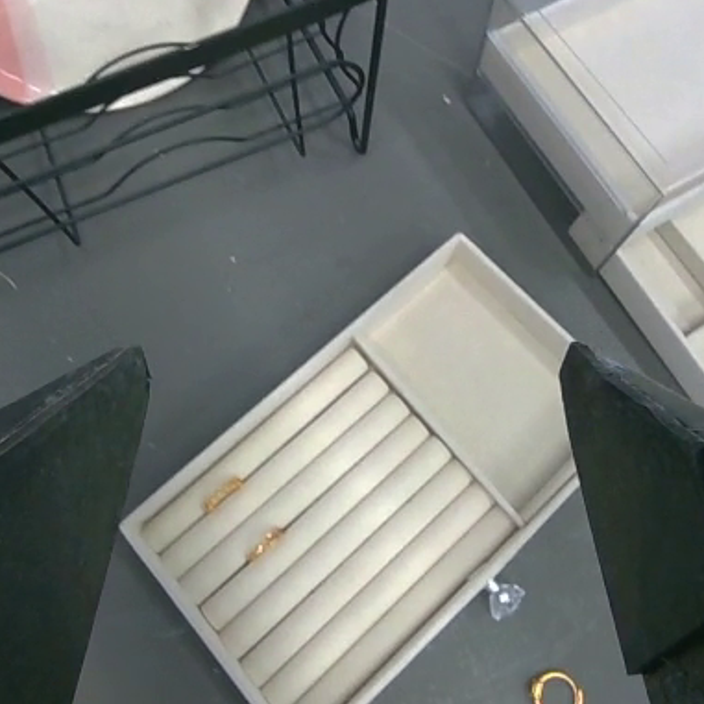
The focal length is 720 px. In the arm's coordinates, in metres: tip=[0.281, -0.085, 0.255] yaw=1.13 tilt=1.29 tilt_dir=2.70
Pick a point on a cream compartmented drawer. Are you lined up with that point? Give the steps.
Cream compartmented drawer: at (359, 507)
Spot straight below the gripper: (365, 500)
Gap right in the image ≈ -0.003 m
Gap up in the image ≈ -0.003 m
Image right, in the arm's axes = (cos(yaw), sin(yaw)) = (cos(1.13), sin(1.13)) = (0.427, 0.904)
Image up, in the arm's axes = (-sin(yaw), cos(yaw)) = (-0.904, 0.427)
Move = gap right * image right + gap up * image up = -0.003 * (0.427, 0.904) + (-0.003) * (-0.904, 0.427) = (0.001, -0.004) m
Target = tip + move = (0.281, -0.085) + (0.001, -0.004) = (0.282, -0.089) m
Distance to move = sqrt(0.001^2 + (-0.004)^2) = 0.004 m
Lined up (within 0.02 m)? 0.004 < 0.02, so yes
